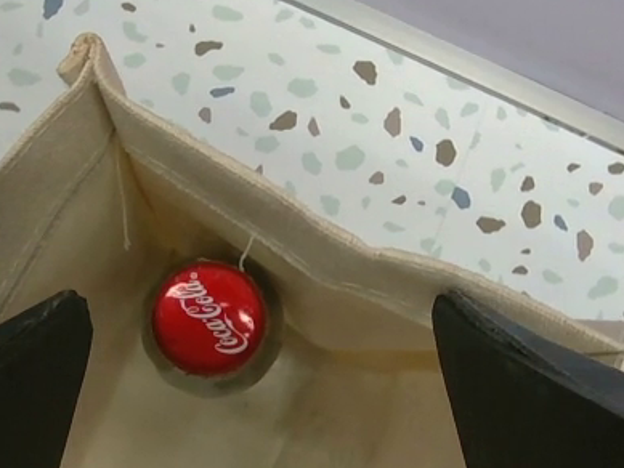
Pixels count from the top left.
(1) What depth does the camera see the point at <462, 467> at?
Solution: Depth: 0.191 meters.
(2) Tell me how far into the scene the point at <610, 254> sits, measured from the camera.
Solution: Its depth is about 0.441 meters.
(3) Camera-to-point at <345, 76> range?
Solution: Around 0.436 meters.
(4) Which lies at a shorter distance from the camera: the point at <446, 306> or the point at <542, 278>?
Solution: It's the point at <446, 306>.
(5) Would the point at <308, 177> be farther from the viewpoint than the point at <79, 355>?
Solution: yes
